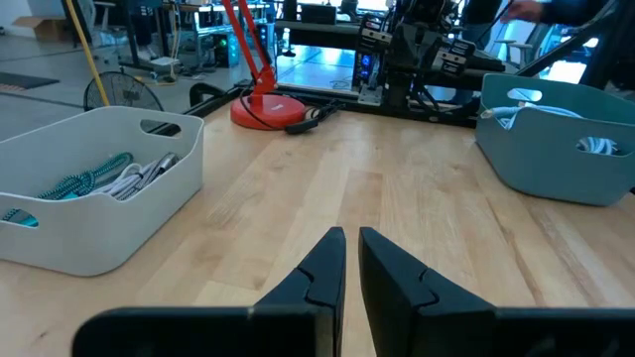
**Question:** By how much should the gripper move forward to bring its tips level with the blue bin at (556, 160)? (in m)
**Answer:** In the pointing direction, the distance still to close between the jaws and the blue bin at (556, 160) is 0.31 metres.

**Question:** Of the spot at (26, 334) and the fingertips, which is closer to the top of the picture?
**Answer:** The fingertips are closer to the top edge than the spot at (26, 334).

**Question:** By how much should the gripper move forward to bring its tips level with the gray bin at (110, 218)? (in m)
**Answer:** In the pointing direction, the distance still to close between the jaws and the gray bin at (110, 218) is 0.13 metres.

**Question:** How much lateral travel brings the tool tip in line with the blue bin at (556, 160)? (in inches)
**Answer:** To line the gripper up with the blue bin at (556, 160), it needs to move 12 inches right.

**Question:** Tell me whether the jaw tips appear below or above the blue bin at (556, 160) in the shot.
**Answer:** The jaw tips appear below the blue bin at (556, 160) in the shot.

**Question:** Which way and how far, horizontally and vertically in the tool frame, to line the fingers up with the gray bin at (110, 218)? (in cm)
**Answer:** To center the gray bin at (110, 218) on the tool axis, the gripper moves 18 centimetres left and 6 centimetres down.

